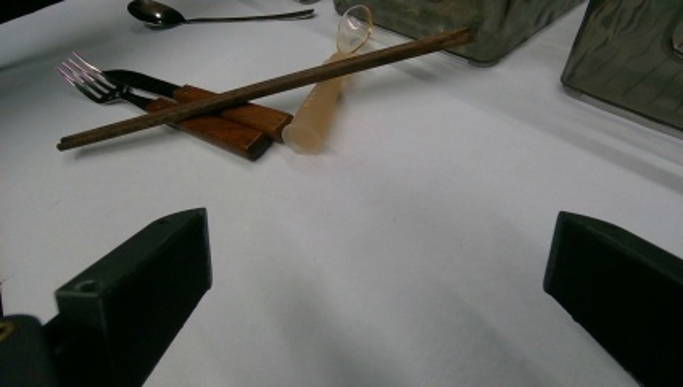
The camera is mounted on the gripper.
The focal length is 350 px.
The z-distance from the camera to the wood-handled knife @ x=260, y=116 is 19.0 centimetres.
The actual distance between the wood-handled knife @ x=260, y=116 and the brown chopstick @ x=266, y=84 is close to 2.1 centimetres.
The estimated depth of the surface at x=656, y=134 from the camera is 15.3 centimetres.
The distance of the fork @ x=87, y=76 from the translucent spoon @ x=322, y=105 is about 21.0 centimetres.
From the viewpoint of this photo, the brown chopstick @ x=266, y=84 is 19.7 centimetres away.
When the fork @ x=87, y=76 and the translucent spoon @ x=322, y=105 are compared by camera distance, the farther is the fork.
